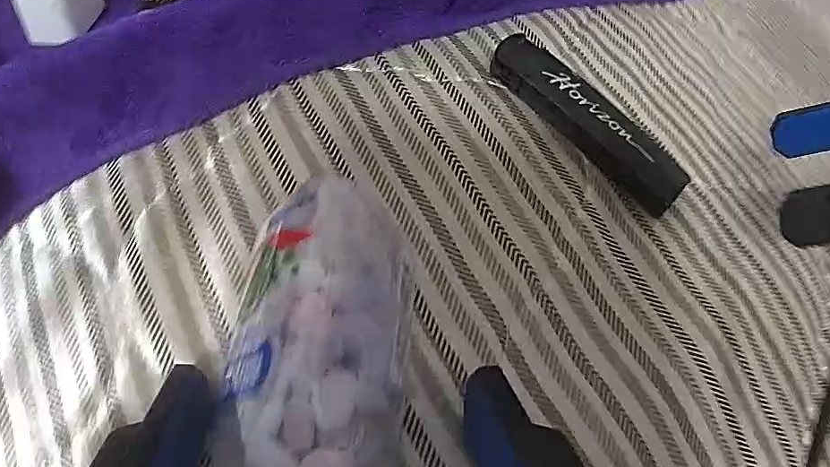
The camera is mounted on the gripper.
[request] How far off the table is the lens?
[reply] 0.126 m
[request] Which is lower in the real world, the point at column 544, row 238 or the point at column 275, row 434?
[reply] The point at column 544, row 238
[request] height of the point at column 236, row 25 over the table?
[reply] 0.030 m
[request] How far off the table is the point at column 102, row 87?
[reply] 0.025 m
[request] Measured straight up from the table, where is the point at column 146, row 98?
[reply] 0.017 m
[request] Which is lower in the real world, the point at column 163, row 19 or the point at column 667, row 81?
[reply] The point at column 667, row 81
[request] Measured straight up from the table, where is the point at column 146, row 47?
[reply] 0.032 m
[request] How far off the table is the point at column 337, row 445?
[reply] 0.024 m
